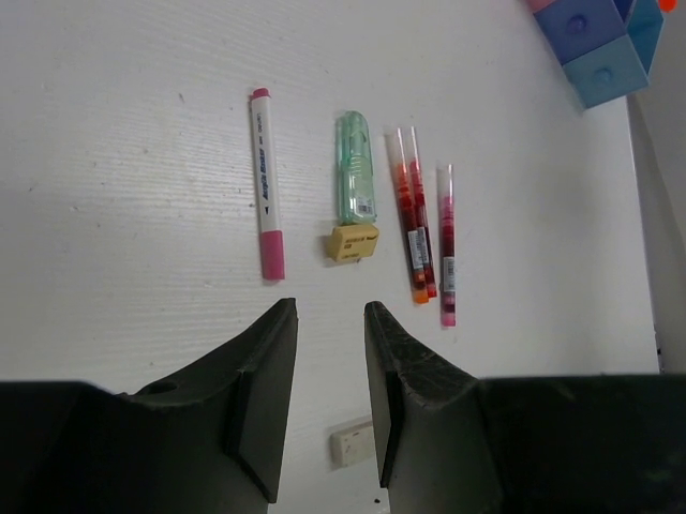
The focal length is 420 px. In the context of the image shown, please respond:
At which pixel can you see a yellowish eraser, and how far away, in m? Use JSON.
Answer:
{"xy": [353, 242], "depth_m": 0.281}

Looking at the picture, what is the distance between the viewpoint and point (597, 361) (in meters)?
0.51

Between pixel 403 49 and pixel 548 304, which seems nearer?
pixel 403 49

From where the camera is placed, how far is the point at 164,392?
7.0cm

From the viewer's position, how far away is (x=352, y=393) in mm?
290

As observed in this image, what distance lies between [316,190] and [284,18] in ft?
0.40

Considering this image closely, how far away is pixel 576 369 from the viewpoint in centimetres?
47.4

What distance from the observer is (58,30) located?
0.683 ft

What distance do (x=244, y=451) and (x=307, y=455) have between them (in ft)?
0.68

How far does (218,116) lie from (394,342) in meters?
0.21

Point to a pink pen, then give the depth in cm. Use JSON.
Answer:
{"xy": [447, 246], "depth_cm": 35.7}

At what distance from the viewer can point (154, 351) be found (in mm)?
219

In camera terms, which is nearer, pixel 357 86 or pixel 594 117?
pixel 357 86

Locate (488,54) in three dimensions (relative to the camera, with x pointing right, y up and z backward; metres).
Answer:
(0.150, 0.220, -0.437)

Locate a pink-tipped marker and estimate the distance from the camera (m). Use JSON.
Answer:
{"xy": [265, 182], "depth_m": 0.258}

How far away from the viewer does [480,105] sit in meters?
0.42

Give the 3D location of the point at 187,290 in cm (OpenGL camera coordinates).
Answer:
(-8.8, -1.5, -23.2)

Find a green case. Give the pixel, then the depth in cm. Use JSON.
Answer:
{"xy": [354, 170], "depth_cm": 29.6}

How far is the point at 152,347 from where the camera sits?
218 mm

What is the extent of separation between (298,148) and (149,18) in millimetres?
111

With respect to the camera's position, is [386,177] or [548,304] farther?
[548,304]
